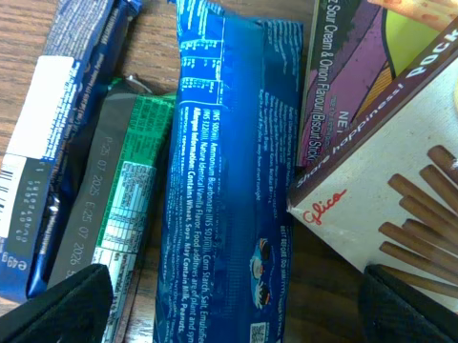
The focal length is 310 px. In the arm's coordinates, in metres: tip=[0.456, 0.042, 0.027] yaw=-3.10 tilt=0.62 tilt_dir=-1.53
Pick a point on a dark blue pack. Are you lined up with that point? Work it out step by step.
Dark blue pack: at (10, 262)
Spot straight below the gripper: (229, 281)
Gap right in the picture: about -0.080 m
Gap up in the picture: about 0.002 m
Picture right, in the arm's axes = (cos(yaw), sin(yaw)) = (cos(-3.10), sin(-3.10)) = (-0.999, -0.042)
Picture up, in the arm's axes = (-sin(yaw), cos(yaw)) = (0.042, -0.999)
Move = gap right * picture right + gap up * picture up = -0.080 * (-0.999, -0.042) + 0.002 * (0.042, -0.999) = (0.080, 0.001) m
Goal = tip + move = (0.456, 0.042) + (0.080, 0.001) = (0.536, 0.043) m
Length of the move = sqrt(0.080^2 + 0.001^2) = 0.080 m
Lined up (within 0.02 m)? 0.080 >= 0.02, so no
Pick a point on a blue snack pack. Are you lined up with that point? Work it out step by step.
Blue snack pack: at (226, 229)
Spot straight below the gripper: (229, 281)
Gap right in the picture: about 0.000 m
Gap up in the picture: about 0.016 m
Picture right, in the arm's axes = (cos(yaw), sin(yaw)) = (cos(-3.10), sin(-3.10)) = (-0.999, -0.042)
Picture up, in the arm's axes = (-sin(yaw), cos(yaw)) = (0.042, -0.999)
Move = gap right * picture right + gap up * picture up = 0.000 * (-0.999, -0.042) + 0.016 * (0.042, -0.999) = (0.001, -0.016) m
Goal = tip + move = (0.456, 0.042) + (0.001, -0.016) = (0.457, 0.026) m
Length of the move = sqrt(0.001^2 + (-0.016)^2) = 0.016 m
Lined up (within 0.02 m)? 0.016 < 0.02, so yes
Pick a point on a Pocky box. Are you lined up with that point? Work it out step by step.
Pocky box: at (413, 195)
Spot straight below the gripper: (229, 281)
Gap right in the picture: about 0.046 m
Gap up in the picture: about 0.025 m
Picture right, in the arm's axes = (cos(yaw), sin(yaw)) = (cos(-3.10), sin(-3.10)) = (-0.999, -0.042)
Picture up, in the arm's axes = (-sin(yaw), cos(yaw)) = (0.042, -0.999)
Move = gap right * picture right + gap up * picture up = 0.046 * (-0.999, -0.042) + 0.025 * (0.042, -0.999) = (-0.045, -0.027) m
Goal = tip + move = (0.456, 0.042) + (-0.045, -0.027) = (0.411, 0.015) m
Length of the move = sqrt((-0.045)^2 + (-0.027)^2) = 0.052 m
Lined up (within 0.02 m)? 0.052 >= 0.02, so no
